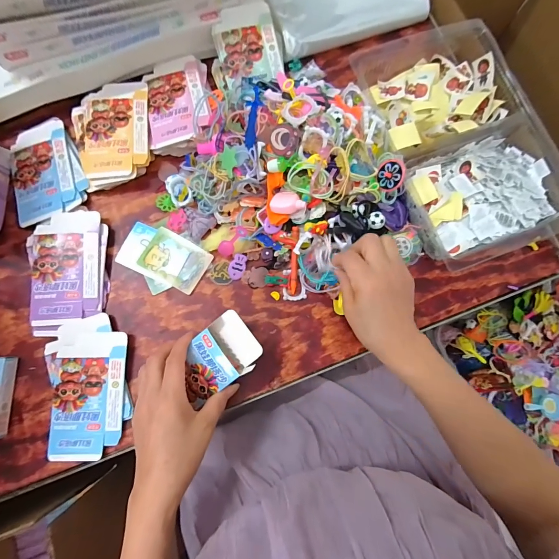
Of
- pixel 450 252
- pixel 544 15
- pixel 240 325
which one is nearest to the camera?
pixel 240 325

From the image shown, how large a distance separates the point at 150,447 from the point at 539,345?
66.8 centimetres

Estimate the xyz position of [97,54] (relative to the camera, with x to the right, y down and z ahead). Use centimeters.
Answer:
(-25.4, -31.3, 42.9)

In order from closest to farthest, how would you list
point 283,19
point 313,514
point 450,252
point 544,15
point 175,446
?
1. point 313,514
2. point 175,446
3. point 450,252
4. point 283,19
5. point 544,15

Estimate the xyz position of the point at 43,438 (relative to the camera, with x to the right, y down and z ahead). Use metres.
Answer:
(-0.285, 0.192, 0.373)

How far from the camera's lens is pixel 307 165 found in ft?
1.231

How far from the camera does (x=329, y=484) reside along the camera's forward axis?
255 millimetres

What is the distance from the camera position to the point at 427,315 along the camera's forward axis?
0.417 m

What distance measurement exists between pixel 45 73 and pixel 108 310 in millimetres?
334

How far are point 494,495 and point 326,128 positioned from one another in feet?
1.455

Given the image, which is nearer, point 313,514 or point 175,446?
point 313,514

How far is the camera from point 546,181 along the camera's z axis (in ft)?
1.402

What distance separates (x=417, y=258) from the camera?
1.396ft

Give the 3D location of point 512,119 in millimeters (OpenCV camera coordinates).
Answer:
(321, -222, 426)

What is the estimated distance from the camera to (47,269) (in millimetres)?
401

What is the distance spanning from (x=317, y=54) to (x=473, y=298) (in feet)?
1.438

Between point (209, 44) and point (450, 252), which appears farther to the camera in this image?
point (209, 44)

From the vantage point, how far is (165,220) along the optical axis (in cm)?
43.1

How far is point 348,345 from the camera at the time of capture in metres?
0.407

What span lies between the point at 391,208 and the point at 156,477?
403 millimetres

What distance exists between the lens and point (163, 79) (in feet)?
1.475

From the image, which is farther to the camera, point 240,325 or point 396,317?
point 240,325

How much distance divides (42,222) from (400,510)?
0.514 m
